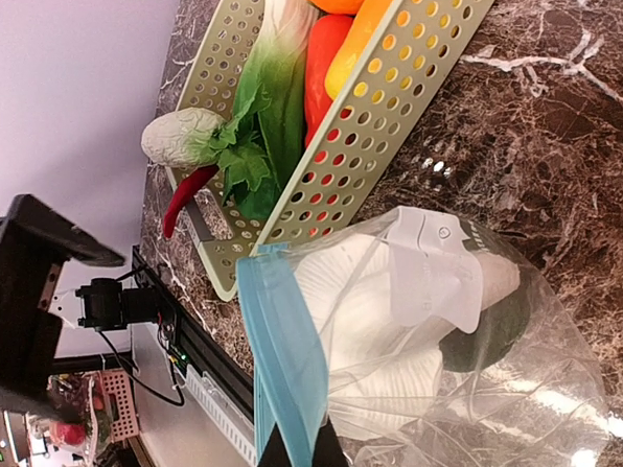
From the viewpoint of this photo, the surface at (533, 411) is 16.4 centimetres away.
Seen from the camera, the surface at (503, 112) lies at a depth of 18.4 centimetres.
The distance separating the surface at (503, 112) and the surface at (84, 107) is roughly 72.5 centimetres.
The camera sees the surface at (522, 186) at a depth of 17.9 centimetres.
The surface at (84, 107) sits 59.1 centimetres from the camera.
The real-world distance between the surface at (522, 186) and the surface at (133, 97) is approximately 73.3 centimetres.
